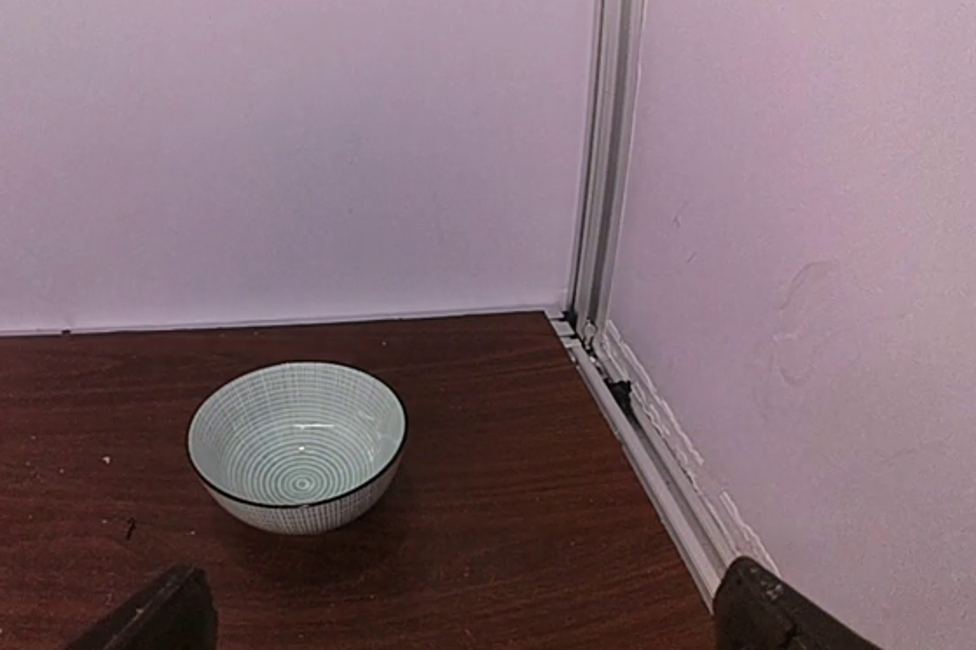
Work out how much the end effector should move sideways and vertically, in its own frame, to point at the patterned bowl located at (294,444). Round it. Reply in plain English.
In the gripper frame, pointing the fingers straight at the patterned bowl located at (294,444) calls for a shift of 9 centimetres left and 12 centimetres down.

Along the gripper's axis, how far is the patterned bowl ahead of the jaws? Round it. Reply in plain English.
The remaining forward travel before the fingers are even with the patterned bowl is 19 centimetres.

